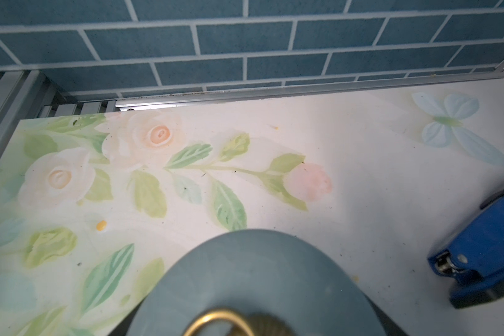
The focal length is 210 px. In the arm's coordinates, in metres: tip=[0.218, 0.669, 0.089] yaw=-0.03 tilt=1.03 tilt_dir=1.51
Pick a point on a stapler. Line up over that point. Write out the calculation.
Stapler: at (490, 255)
Spot straight below the gripper: (243, 303)
Offset right in the image ≈ 0.171 m
Offset up in the image ≈ 0.027 m
Image right, in the arm's axes = (cos(yaw), sin(yaw)) = (cos(-0.03), sin(-0.03)) = (1.000, -0.030)
Image up, in the arm's axes = (-sin(yaw), cos(yaw)) = (0.030, 1.000)
Move = offset right × image right + offset up × image up = 0.171 × (1.000, -0.030) + 0.027 × (0.030, 1.000) = (0.172, 0.022) m
Target = tip + move = (0.218, 0.669) + (0.172, 0.022) = (0.390, 0.691) m
Distance to move = √(0.172² + 0.022²) = 0.173 m
Already lined up (within 0.02 m)? 0.173 ≥ 0.02, so no
